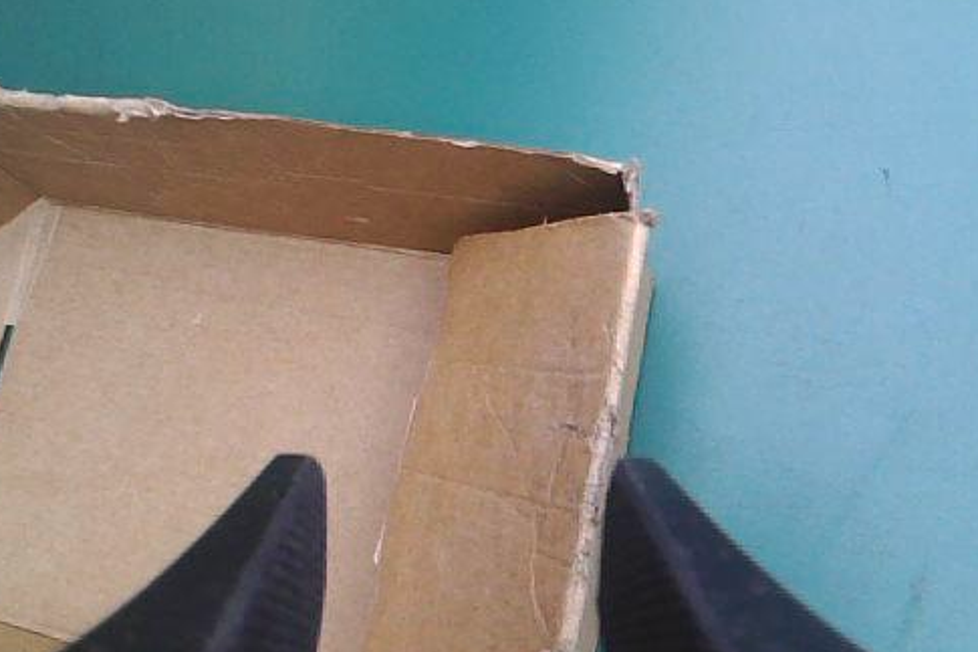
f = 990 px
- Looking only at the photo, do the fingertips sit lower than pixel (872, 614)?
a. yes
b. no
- b
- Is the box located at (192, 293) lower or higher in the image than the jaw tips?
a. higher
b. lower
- a
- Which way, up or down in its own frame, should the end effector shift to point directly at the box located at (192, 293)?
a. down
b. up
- a
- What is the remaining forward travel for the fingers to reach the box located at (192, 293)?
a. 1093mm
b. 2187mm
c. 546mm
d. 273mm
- d
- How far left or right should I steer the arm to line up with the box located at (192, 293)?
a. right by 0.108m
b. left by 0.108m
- b
